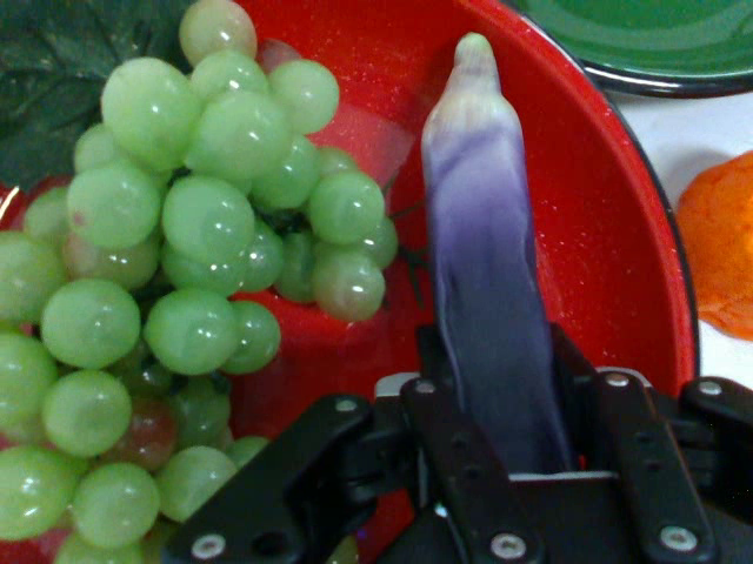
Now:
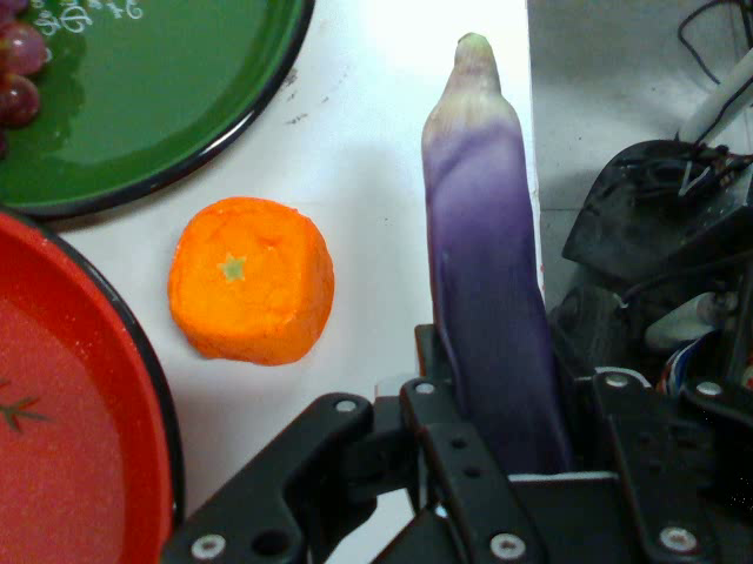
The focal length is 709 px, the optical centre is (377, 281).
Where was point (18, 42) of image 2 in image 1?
out of view
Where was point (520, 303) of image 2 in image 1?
moved
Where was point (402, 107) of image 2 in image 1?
out of view
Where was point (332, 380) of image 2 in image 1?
out of view
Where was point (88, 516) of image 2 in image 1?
hidden
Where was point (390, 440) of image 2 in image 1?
moved
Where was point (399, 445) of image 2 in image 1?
moved
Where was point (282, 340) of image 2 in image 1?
out of view
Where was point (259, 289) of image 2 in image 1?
out of view
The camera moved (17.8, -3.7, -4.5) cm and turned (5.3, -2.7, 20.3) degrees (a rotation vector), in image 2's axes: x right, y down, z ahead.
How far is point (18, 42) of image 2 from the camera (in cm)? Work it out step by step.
In image 1: out of view, so can't triangulate
Depth by eye ≈ 29.2 cm
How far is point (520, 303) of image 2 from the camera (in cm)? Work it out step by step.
In image 1: it moved, so can't triangulate
Depth by eye ≈ 17.1 cm
